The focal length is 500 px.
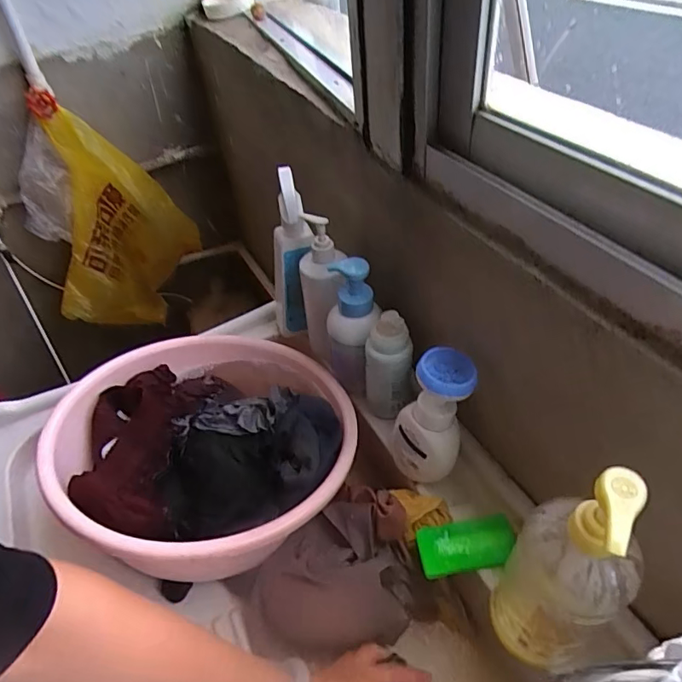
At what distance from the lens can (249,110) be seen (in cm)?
112.8

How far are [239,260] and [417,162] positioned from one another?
1019mm

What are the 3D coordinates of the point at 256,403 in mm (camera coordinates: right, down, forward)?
(-116, 86, 681)

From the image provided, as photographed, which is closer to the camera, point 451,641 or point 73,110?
point 451,641

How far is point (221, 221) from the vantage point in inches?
59.33

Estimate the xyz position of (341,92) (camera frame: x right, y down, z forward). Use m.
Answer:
(0.001, -0.364, 0.729)

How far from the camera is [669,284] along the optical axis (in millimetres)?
331

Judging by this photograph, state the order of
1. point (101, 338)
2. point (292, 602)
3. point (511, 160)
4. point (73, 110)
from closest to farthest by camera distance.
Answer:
point (511, 160)
point (292, 602)
point (73, 110)
point (101, 338)

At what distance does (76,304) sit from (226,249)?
447 mm

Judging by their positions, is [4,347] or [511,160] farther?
[4,347]

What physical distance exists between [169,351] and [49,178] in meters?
0.69

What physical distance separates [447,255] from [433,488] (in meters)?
0.28

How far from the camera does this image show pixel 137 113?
1325 mm

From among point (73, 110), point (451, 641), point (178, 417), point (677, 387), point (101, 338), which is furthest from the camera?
point (101, 338)

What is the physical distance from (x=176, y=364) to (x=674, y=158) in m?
0.71

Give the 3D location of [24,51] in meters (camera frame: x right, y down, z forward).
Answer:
(-0.699, -0.639, 1.098)

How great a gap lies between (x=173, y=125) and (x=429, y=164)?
1067 mm

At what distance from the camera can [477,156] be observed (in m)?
0.46

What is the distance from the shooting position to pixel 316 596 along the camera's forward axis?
0.51 meters

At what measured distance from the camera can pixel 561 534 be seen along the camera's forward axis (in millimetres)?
366

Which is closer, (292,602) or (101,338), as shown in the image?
(292,602)

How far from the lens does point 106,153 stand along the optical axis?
3.941 ft

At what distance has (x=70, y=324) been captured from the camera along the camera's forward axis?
4.224ft
